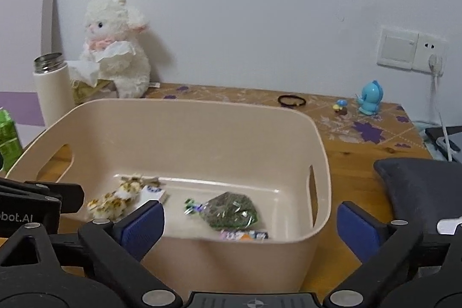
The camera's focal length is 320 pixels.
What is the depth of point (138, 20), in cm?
58.9
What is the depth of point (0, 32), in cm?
63.7
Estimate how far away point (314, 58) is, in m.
0.68
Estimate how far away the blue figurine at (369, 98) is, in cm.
64.9
